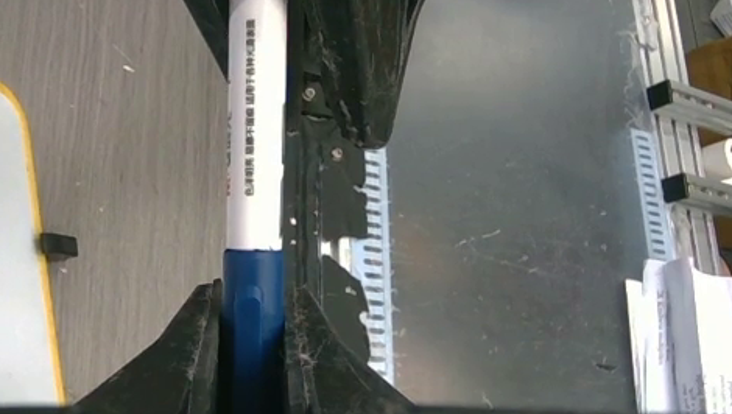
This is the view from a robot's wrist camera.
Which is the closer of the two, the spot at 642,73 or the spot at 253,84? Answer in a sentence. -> The spot at 253,84 is closest.
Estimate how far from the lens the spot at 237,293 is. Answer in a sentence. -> The spot at 237,293 sits about 112 mm away.
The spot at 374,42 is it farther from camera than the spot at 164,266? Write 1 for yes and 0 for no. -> 0
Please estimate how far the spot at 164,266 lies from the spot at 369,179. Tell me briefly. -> Approximately 198 mm.
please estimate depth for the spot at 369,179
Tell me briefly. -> Around 578 mm.
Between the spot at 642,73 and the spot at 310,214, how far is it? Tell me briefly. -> Approximately 510 mm.
